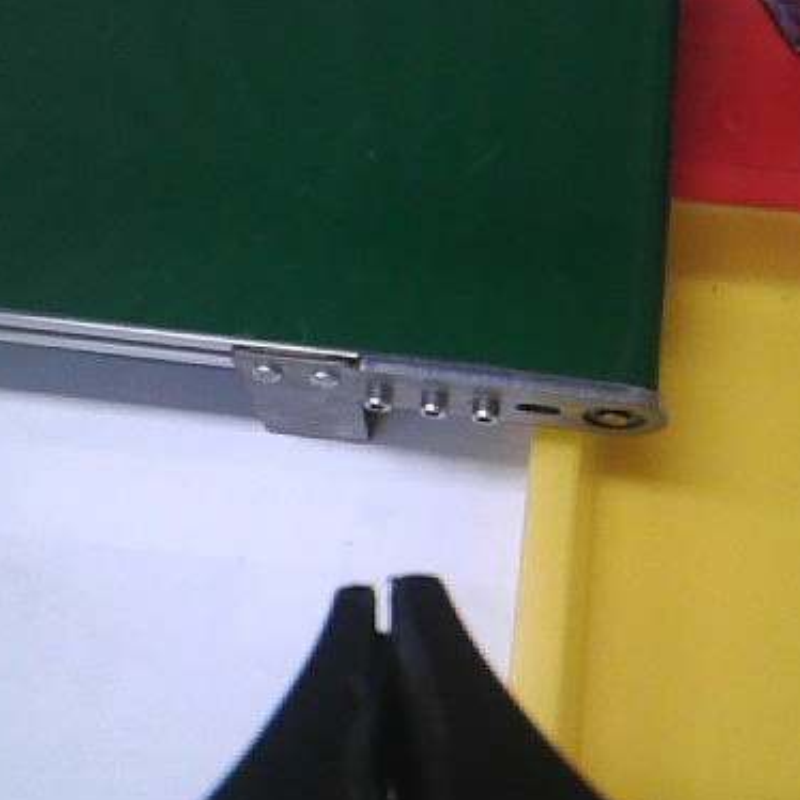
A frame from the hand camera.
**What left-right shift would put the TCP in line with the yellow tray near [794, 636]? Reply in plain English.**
0.116 m to the right to line up with the yellow tray.

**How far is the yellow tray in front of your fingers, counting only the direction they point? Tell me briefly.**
0.165 m or so.

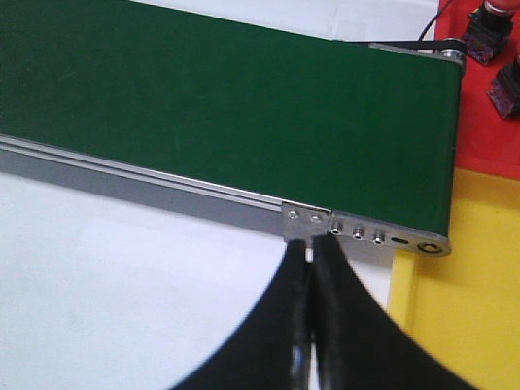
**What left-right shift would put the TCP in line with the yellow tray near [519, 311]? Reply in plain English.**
0.149 m to the right to line up with the yellow tray.

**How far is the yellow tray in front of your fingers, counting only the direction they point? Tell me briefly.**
0.188 m or so.

